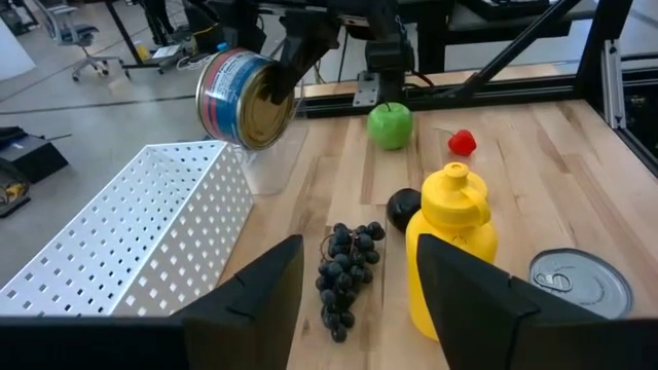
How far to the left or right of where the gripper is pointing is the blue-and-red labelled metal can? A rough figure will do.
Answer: 8 cm left
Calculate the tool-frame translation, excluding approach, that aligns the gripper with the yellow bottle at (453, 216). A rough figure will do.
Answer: 7 cm right, then 4 cm down
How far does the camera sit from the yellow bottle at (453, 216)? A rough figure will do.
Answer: 23 cm
